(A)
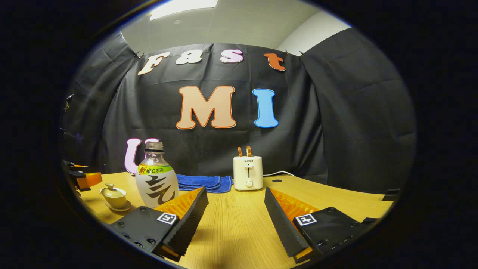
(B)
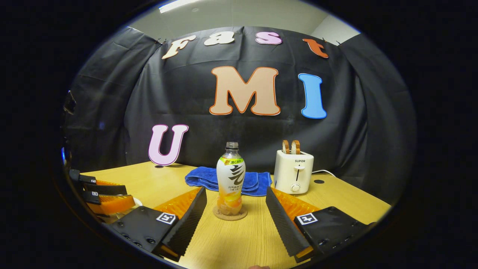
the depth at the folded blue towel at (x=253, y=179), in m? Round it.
0.45
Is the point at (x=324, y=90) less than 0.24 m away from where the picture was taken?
No.
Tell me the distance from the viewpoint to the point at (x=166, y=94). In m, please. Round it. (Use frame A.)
0.68
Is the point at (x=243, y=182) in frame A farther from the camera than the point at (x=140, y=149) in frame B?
No.
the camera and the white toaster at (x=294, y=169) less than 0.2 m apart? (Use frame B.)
No.
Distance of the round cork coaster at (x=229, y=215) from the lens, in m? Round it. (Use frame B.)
0.22
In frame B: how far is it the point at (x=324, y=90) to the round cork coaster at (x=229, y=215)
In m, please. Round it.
0.80
